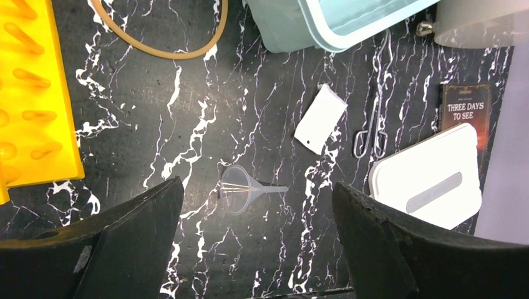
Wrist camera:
Which way — right or left — should the gripper move to back off from the amber rubber tubing at (135, 43)? -> right
Does the teal bin at (287, 32) appear to the right of the jaws? -> Yes
